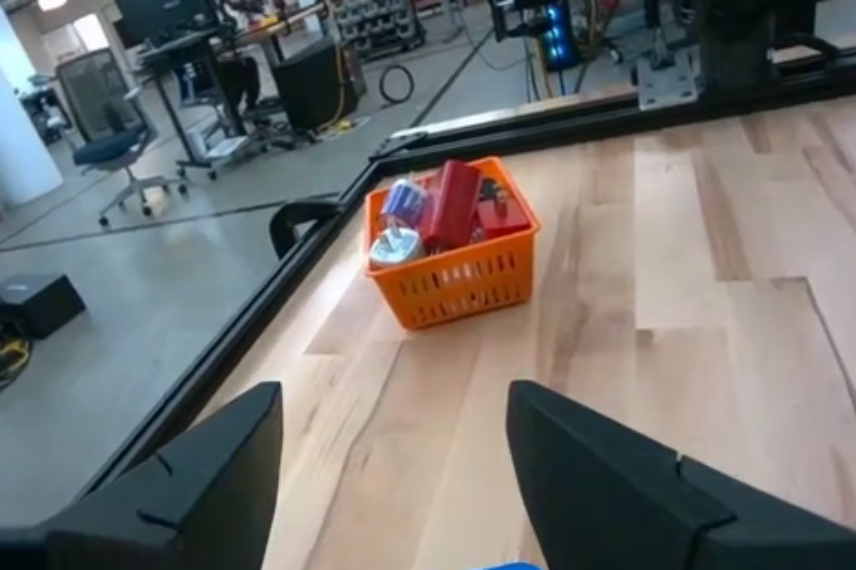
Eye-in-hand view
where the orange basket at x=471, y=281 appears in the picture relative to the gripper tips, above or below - above
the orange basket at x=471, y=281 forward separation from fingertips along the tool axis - 11 in
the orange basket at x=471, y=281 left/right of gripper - right
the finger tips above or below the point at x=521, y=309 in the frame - below
